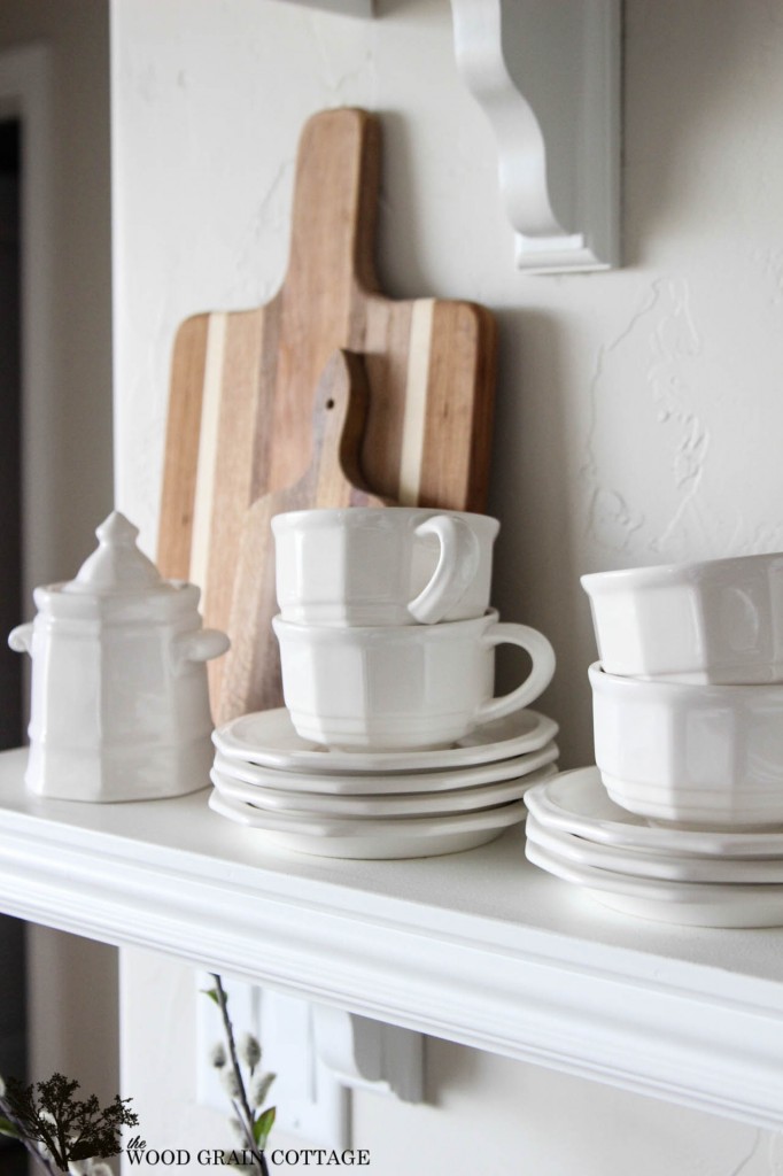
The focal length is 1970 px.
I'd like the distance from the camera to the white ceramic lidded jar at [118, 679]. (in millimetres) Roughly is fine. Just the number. 957
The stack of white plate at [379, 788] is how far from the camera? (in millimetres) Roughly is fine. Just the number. 862
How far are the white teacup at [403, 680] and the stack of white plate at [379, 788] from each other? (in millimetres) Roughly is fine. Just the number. 50
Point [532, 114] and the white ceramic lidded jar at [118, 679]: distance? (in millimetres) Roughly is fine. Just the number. 332
